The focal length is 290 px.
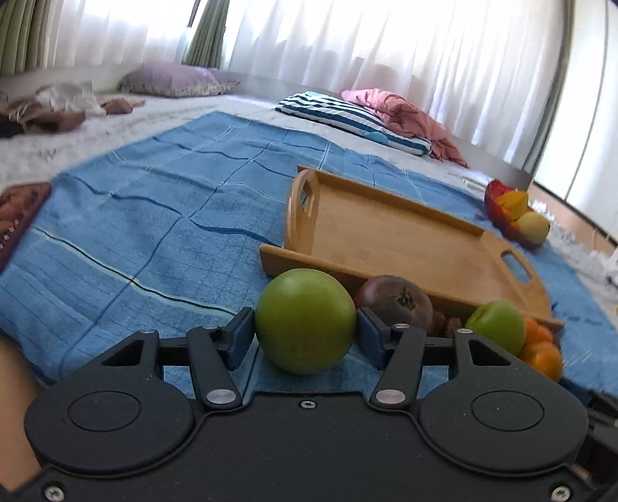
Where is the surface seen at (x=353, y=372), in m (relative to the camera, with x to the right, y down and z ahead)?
(0.029, 0.082, 0.169)

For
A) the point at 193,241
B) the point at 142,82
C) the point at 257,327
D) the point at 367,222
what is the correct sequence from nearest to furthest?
the point at 257,327 < the point at 193,241 < the point at 367,222 < the point at 142,82

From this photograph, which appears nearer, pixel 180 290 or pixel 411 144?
pixel 180 290

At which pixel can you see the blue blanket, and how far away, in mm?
(154, 231), 234 mm

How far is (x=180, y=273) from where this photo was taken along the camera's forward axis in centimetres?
20.3

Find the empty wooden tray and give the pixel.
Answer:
(386, 235)

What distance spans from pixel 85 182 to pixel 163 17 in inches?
53.42

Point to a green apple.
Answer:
(304, 320)

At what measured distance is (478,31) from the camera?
120.8 cm

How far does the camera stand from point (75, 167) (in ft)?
0.944

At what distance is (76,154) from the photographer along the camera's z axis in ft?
1.106

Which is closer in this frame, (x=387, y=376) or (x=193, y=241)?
(x=387, y=376)

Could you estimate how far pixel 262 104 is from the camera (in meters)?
1.320

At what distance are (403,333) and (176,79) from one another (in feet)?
4.431

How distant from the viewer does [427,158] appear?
123.2cm

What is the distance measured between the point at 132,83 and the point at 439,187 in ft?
4.418

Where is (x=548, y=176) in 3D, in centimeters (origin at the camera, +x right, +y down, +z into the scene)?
(148.3, -41.2, 127.6)

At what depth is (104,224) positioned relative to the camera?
8.75 inches

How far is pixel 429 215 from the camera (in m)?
0.449

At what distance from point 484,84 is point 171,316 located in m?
2.024
